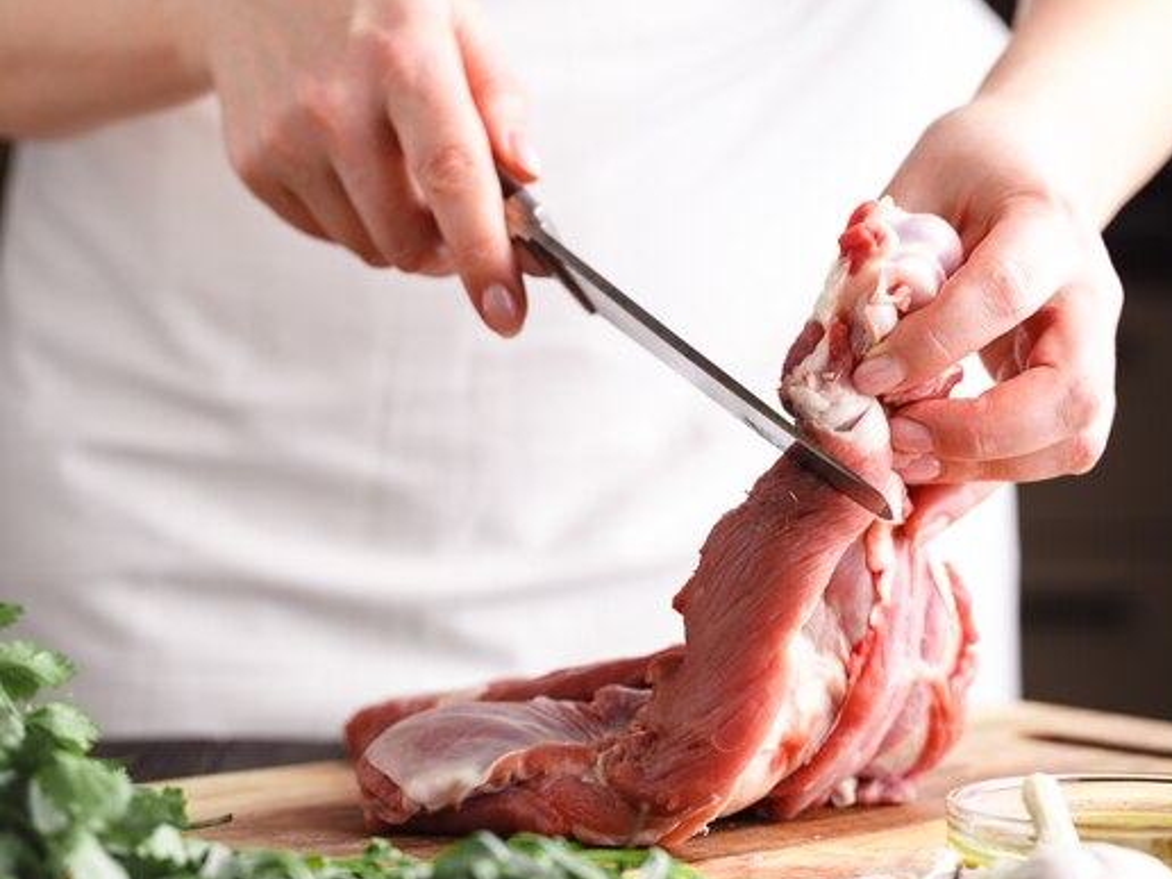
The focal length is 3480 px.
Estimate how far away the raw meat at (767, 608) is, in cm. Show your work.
Edge pixels: (954, 231), (371, 823)
Actual size ≈ 22.0 cm
Size in pixels = √((954 - 371)² + (823 - 231)²) = 831 px
Depth = focal length × actual size / size in pixels = 3480 × 22.0 / 831 = 92.1 cm
